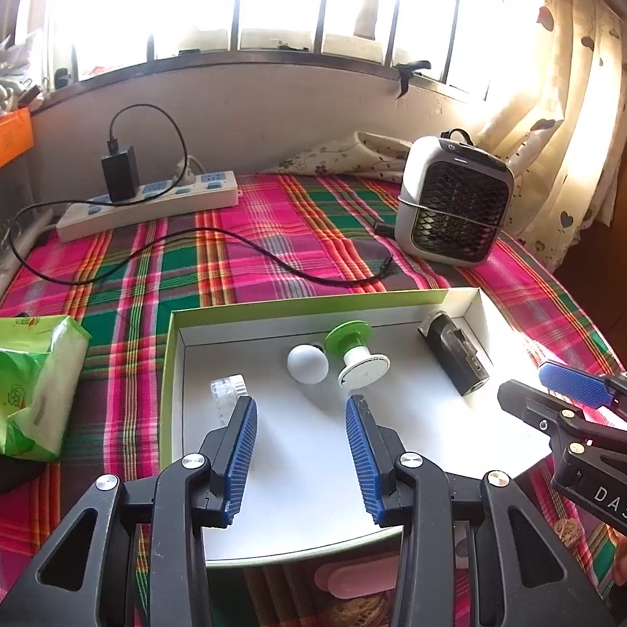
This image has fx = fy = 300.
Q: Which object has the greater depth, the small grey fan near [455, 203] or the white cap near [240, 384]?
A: small grey fan
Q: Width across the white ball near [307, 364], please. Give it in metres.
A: 0.025
